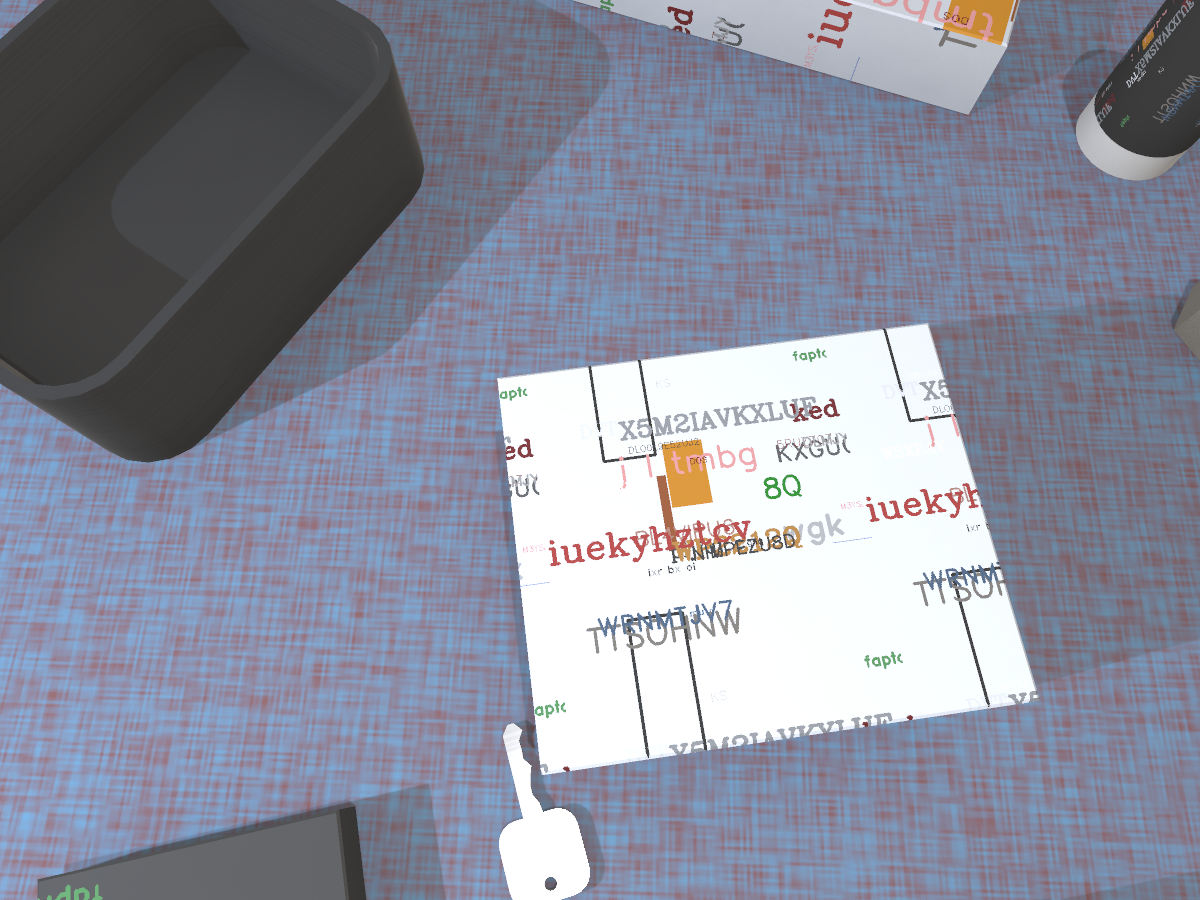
the box located at (751,549) observed depth: 235 millimetres
the key located at (539,839) observed depth: 280 millimetres
point (1093,678) observed depth: 300 millimetres
point (670,502) observed depth: 239 millimetres
